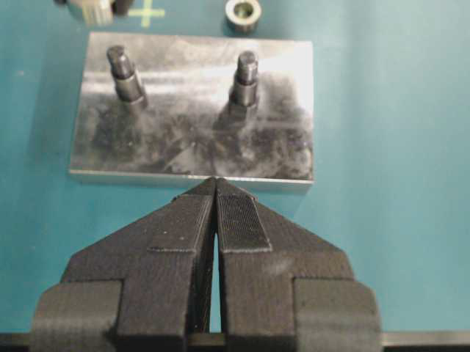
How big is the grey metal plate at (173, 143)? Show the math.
Physical size ≈ 14.7 cm
Opposite edges: (80, 106), (312, 116)
Size in the image = √((312 - 80)² + (116 - 106)²) = 232 px
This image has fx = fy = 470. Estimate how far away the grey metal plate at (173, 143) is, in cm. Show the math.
Distance from the camera = focal length · physical size / size in the image = 470 · 14.7 / 232 = 29.8 cm
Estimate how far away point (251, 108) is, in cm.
28.8
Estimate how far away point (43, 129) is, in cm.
31.2
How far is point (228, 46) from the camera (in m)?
0.310
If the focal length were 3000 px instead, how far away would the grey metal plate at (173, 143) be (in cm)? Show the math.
Distance from the camera = focal length · physical size / size in the image = 3000 · 14.7 / 232 = 190.1 cm
